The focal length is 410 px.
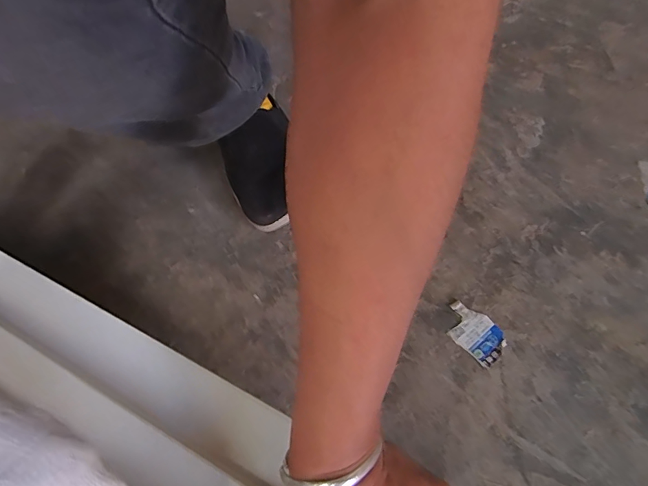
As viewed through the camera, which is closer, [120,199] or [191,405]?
[191,405]

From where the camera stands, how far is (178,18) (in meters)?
0.219

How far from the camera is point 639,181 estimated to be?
498mm

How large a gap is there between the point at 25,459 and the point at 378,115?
18.5 cm

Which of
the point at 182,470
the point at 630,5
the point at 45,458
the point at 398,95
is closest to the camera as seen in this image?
the point at 398,95

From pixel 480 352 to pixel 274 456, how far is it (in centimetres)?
24.6

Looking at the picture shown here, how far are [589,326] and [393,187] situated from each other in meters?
0.387

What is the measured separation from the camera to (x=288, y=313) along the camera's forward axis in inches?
18.23

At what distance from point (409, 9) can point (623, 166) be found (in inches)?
20.21

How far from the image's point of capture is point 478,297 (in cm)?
45.0

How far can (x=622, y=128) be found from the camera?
53.3 centimetres

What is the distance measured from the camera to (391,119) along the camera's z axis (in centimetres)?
14.9

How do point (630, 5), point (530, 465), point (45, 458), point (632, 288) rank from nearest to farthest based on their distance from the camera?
1. point (45, 458)
2. point (530, 465)
3. point (632, 288)
4. point (630, 5)

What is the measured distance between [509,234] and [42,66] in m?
0.457

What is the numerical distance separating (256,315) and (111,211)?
23.9cm

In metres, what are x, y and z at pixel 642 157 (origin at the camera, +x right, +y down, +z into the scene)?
(0.414, -0.111, 0.509)

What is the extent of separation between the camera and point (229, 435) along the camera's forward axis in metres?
0.296

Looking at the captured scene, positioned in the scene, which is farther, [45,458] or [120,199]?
[120,199]

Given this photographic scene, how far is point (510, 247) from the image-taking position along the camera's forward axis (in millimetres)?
469

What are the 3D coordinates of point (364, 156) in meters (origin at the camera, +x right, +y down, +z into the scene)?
(0.016, -0.034, 0.159)

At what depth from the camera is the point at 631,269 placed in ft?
1.485

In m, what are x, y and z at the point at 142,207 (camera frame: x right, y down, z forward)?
(-0.231, -0.045, 0.538)

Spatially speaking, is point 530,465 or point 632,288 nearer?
point 530,465
